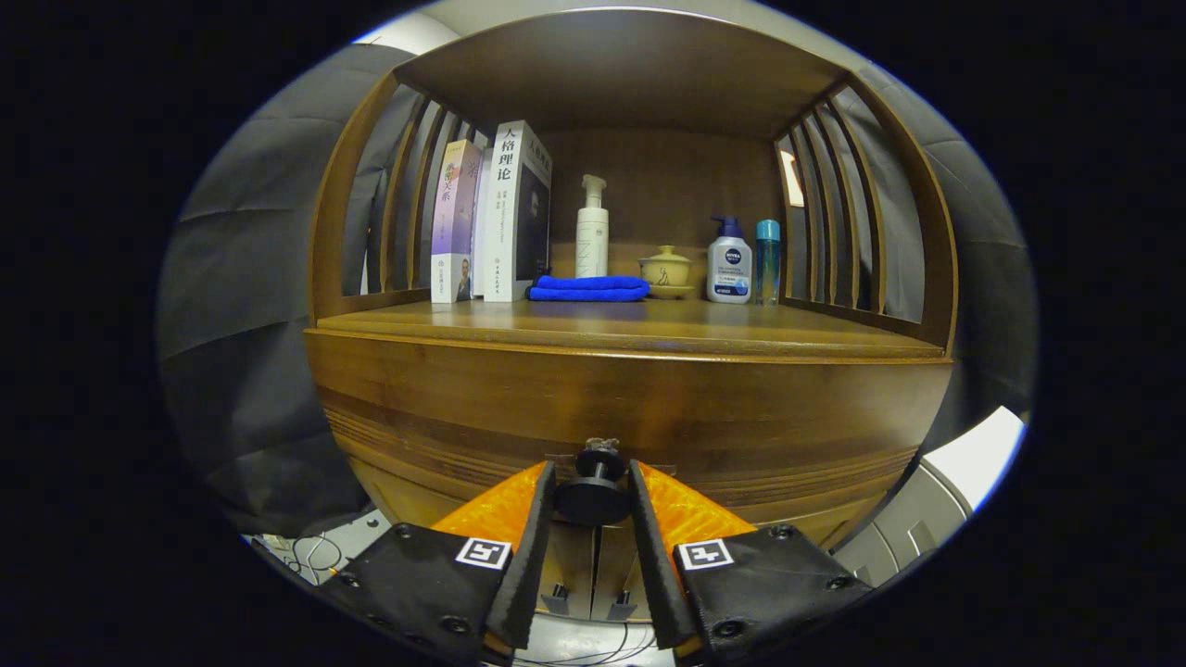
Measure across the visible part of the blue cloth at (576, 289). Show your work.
Actual size ≈ 13.2 cm
Edge pixels: (530, 289), (649, 289)
Size in pixels = 649 - 530 = 119 px
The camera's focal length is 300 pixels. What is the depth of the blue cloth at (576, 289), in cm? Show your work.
Distance from the camera = focal length × actual size / size in pixels = 300 × 13.2 / 119 = 33.3 cm
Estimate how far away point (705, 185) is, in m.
0.420
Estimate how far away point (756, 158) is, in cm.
38.7
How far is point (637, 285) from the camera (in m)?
0.333
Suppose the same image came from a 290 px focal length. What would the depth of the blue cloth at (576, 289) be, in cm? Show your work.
Distance from the camera = focal length × actual size / size in pixels = 290 × 13.2 / 119 = 32.2 cm
